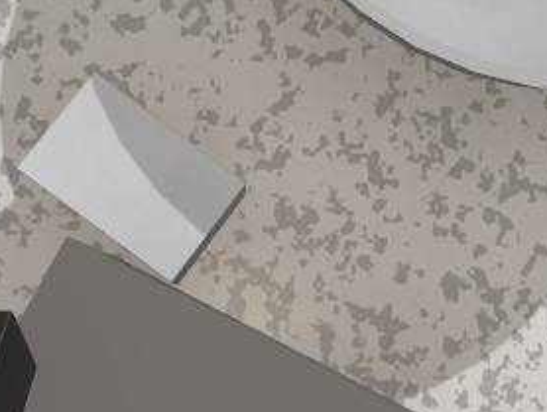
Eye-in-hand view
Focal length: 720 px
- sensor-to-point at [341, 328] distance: 19.4 cm
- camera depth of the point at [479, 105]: 20.5 cm
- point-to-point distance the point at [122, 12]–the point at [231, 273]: 7.8 cm
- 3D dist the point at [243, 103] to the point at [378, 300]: 6.6 cm
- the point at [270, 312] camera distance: 19.4 cm
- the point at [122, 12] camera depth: 20.3 cm
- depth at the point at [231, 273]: 19.5 cm
